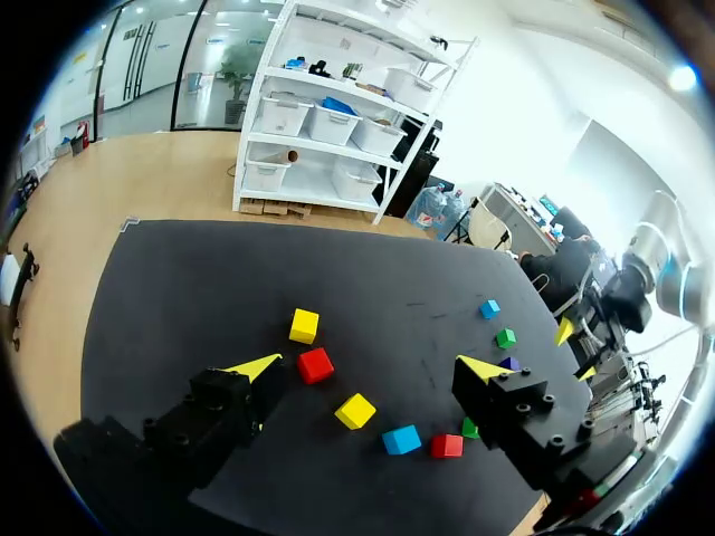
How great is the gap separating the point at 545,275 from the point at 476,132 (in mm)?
1763

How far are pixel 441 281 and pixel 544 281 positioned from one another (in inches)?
67.66

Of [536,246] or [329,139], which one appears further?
[536,246]

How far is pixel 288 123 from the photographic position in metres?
1.104

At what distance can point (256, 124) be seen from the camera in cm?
112.5

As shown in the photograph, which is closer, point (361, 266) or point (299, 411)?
point (299, 411)

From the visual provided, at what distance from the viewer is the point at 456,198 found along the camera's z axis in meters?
2.220

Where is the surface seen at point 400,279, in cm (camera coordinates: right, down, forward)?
(6.1, 1.3, 44.3)

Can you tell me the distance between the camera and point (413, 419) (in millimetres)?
266

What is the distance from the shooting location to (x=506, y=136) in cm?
224.0

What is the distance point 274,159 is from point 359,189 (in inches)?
26.23

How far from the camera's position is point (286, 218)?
1.592 m

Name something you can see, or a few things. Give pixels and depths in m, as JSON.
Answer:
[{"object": "red cube", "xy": [316, 364], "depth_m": 0.242}]

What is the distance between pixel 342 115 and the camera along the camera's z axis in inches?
45.65

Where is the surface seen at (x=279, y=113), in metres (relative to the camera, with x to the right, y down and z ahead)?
(-0.496, -0.897, 1.030)

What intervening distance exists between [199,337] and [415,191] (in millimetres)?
2078

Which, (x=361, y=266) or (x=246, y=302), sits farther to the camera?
(x=361, y=266)

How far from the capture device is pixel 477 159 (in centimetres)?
244.0
